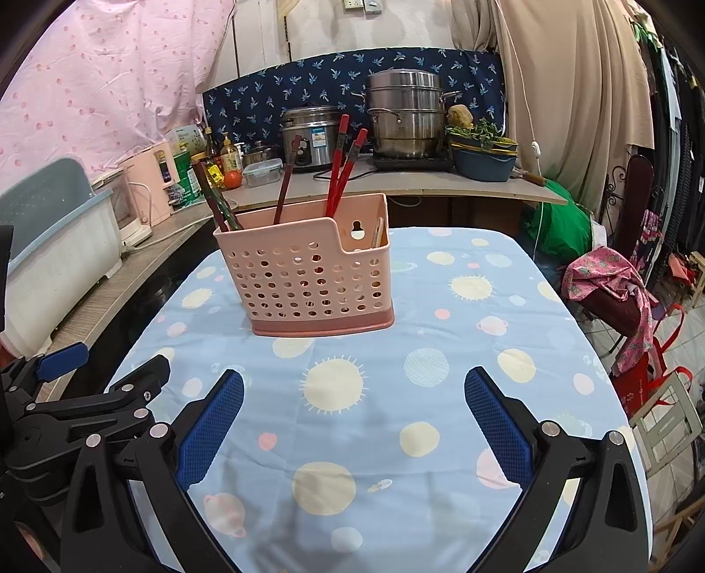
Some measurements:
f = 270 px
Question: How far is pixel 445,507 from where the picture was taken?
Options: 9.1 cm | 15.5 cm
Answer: 15.5 cm

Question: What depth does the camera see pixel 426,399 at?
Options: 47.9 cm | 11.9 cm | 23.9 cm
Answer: 23.9 cm

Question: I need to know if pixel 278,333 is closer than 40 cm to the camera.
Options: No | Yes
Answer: Yes

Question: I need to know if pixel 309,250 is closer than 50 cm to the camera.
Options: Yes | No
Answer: Yes

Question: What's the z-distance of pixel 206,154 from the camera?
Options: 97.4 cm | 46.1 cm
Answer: 97.4 cm

